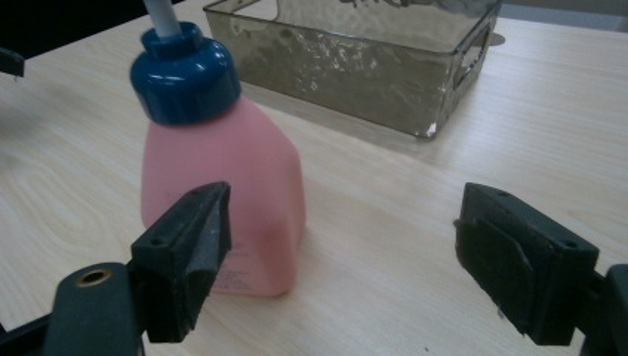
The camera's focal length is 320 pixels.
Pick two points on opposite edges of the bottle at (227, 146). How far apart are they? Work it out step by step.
Actual span ≈ 6.3 cm
Opposite edges: (144, 153), (288, 142)
Apparent span = √((288 - 144)² + (153 - 142)²) = 144 px
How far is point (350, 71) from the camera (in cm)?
27.2
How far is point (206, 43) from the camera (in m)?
0.115
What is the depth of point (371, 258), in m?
0.201
